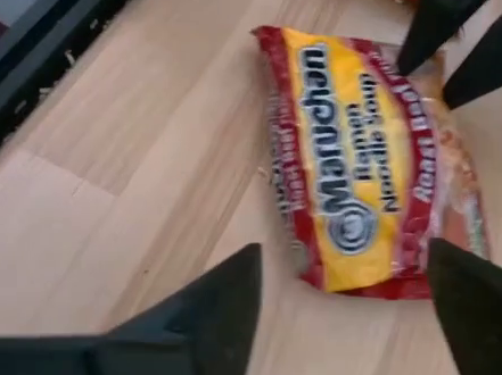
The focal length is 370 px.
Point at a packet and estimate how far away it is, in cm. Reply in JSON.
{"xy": [375, 180], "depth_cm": 16.7}
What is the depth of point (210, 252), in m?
0.164
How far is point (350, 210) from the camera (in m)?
0.162
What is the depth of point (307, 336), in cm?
16.8
